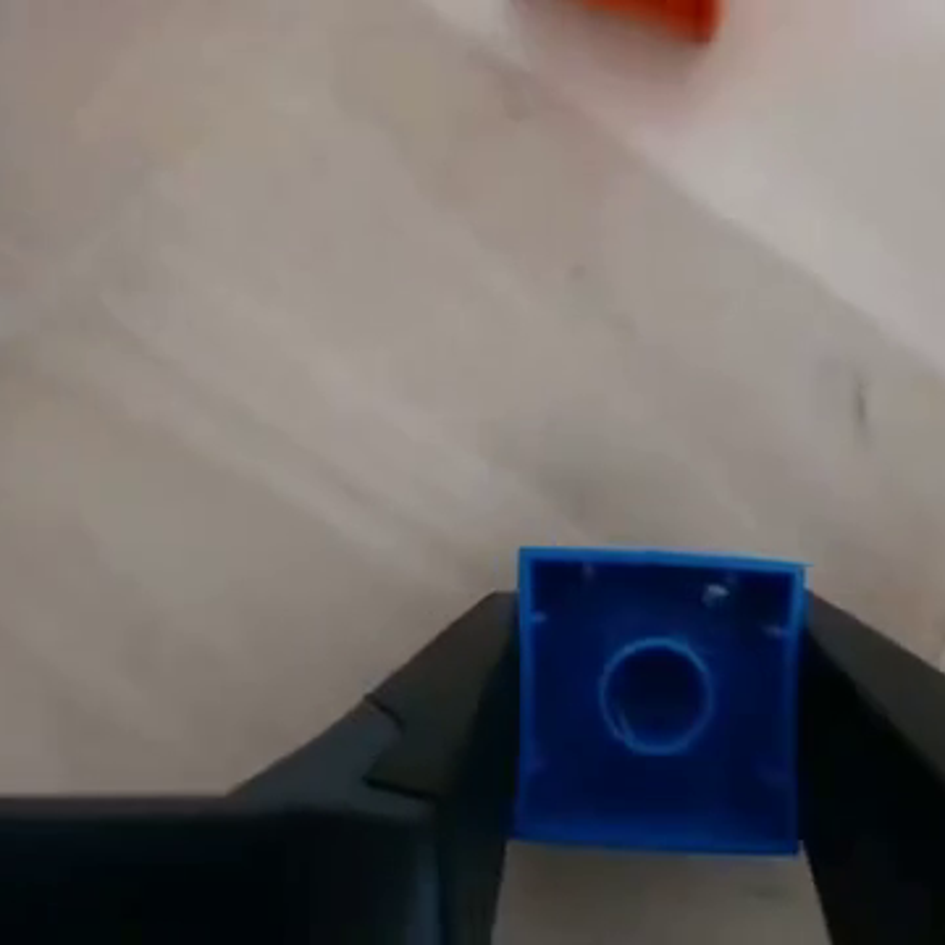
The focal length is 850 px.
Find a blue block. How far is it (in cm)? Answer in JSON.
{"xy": [657, 628], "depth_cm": 9.6}
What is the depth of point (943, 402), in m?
0.117
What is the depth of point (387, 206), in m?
0.120
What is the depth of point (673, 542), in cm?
11.5
